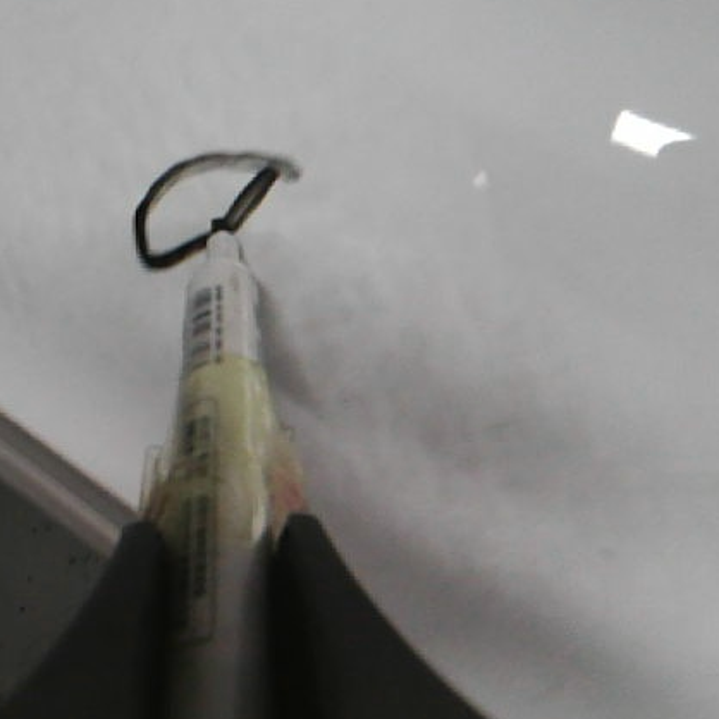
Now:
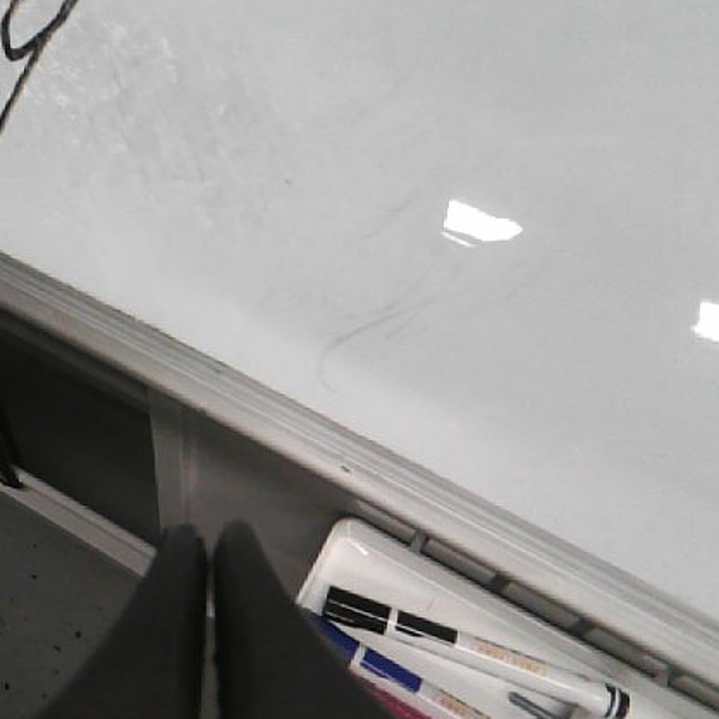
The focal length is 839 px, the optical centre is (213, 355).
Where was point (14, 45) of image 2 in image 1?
[156, 247]
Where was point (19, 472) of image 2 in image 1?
hidden
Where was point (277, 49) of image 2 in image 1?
[614, 350]
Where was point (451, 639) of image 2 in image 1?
out of view
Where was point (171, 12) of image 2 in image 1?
[417, 253]
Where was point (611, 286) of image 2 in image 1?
out of view
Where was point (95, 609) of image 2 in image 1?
hidden
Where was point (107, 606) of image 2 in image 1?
hidden
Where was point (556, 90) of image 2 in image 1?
out of view
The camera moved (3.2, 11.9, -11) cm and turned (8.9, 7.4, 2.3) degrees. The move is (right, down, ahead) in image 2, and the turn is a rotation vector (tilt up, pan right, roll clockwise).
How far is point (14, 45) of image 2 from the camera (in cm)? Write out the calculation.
Match in image 1: (156, 247)
Lens distortion: small
With the camera's turn undone = (156, 247) rotated by (-8.9, -7.4, -2.3) degrees = (45, 382)
Parallax in y = 382 - 45 = 337 px
Pixels from centre = 382 - 355 = 27 px
Depth = (focal length · move down - pixels from centre · move ahead) / parallax = (839 · 11.9 - 27 · (-11)) / 337 = (9984.1 - (-297)) / 337 = 10281.1 / 337 = 30.5 cm
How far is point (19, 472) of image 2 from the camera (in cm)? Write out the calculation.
Match in image 1: hidden, so can't triangulate
Depth by eye ≈ 68.1 cm
